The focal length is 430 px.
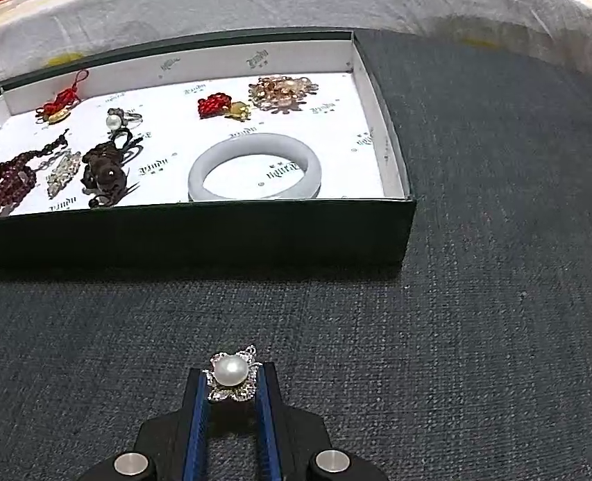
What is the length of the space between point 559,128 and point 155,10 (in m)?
0.487

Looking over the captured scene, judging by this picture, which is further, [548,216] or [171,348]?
[548,216]

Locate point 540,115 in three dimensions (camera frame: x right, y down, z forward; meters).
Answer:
(0.193, -0.099, 0.284)

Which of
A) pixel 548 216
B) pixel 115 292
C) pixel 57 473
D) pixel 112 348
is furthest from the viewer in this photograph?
pixel 548 216

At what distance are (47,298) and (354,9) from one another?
0.467 meters

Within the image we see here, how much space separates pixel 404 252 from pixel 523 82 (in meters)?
0.282

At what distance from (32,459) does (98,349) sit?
0.174 feet

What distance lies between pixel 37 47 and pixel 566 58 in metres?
0.759

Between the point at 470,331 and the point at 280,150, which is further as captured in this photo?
the point at 280,150

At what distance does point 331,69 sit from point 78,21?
0.420 m

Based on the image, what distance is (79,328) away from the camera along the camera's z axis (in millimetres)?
160

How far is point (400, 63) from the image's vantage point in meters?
0.360

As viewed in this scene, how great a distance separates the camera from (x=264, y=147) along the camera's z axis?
0.780 ft

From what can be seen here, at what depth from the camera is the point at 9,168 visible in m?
0.241

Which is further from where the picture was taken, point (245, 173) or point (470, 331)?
point (245, 173)

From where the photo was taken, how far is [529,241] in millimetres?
187

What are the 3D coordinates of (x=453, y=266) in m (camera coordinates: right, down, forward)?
(0.069, 0.010, 0.178)

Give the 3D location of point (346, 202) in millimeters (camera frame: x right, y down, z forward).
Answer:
(18, -14, 153)

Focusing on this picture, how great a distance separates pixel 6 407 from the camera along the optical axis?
132 millimetres

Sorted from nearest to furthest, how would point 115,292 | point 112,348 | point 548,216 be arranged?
point 112,348
point 115,292
point 548,216

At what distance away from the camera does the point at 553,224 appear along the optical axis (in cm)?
19.5

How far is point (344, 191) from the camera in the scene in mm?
213

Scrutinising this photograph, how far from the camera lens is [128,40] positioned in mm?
503
